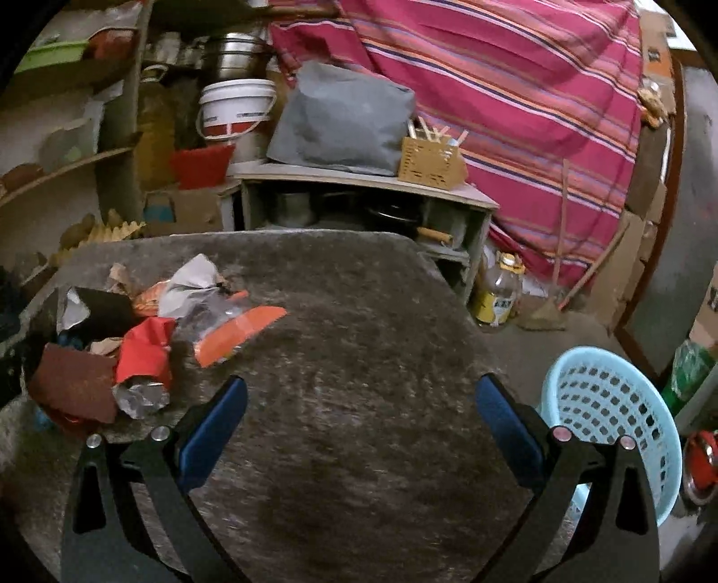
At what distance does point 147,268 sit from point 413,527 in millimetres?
456

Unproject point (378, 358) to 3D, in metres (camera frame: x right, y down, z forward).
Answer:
(0.016, 0.057, 0.243)

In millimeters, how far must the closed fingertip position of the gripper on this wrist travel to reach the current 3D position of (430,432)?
98

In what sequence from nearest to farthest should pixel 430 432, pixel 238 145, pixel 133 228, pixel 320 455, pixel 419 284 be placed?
pixel 320 455, pixel 430 432, pixel 419 284, pixel 133 228, pixel 238 145

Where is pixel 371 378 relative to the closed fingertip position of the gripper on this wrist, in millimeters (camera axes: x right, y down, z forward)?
(8, 34, 95)

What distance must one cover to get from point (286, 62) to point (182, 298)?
115.5 centimetres

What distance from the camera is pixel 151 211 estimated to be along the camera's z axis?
677 mm

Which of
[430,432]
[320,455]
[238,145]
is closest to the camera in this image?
[320,455]

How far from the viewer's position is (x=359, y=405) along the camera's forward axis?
0.657 feet

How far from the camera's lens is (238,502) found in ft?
0.403

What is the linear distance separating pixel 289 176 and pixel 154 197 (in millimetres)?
460

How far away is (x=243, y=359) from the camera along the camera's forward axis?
0.742ft

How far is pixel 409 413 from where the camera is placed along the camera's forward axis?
19.6 centimetres

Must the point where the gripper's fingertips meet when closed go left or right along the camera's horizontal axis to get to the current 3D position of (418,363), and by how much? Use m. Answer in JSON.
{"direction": "right", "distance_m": 0.052}

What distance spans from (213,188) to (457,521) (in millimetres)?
894

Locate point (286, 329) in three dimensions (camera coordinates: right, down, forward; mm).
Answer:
(-74, 34, 266)

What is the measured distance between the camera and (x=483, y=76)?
0.770 metres

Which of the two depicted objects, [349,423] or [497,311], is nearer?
[349,423]

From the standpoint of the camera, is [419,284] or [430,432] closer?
[430,432]

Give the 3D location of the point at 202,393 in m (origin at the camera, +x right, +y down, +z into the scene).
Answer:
(-0.129, 0.081, 0.189)

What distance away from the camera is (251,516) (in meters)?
0.117

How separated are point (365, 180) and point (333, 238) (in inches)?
13.18

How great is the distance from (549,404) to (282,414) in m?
0.224

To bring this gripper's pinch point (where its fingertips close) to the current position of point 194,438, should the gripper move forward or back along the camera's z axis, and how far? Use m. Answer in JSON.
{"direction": "back", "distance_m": 0.065}

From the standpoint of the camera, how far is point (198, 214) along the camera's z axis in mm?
664

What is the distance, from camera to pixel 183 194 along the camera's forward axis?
0.648 meters

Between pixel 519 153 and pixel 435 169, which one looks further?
pixel 519 153
